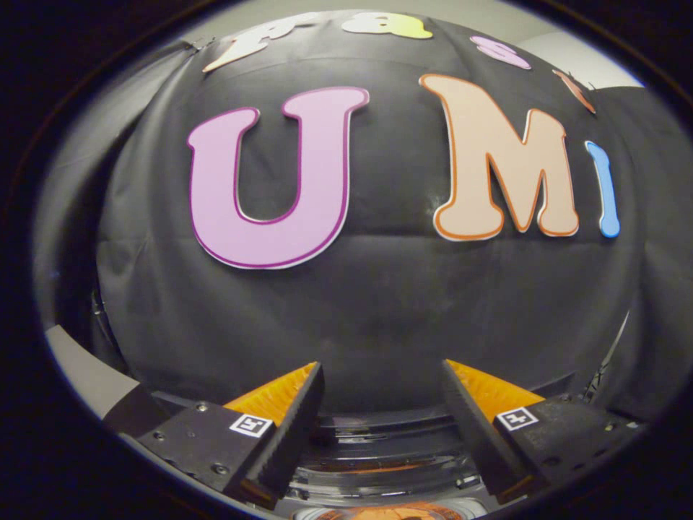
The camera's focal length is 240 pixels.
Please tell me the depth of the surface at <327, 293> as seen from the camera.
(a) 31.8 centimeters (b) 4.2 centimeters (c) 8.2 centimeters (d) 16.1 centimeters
(a) 31.8 centimeters
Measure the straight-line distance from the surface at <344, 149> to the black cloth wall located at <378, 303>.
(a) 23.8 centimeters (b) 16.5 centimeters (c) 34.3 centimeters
(a) 23.8 centimeters
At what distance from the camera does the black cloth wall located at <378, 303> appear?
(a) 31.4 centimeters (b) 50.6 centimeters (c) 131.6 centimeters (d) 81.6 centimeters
(a) 31.4 centimeters
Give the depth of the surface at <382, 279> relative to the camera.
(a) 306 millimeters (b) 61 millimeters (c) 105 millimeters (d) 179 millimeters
(a) 306 millimeters
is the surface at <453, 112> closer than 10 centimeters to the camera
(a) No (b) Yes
(a) No
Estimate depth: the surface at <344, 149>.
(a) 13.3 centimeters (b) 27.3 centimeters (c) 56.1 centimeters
(b) 27.3 centimeters
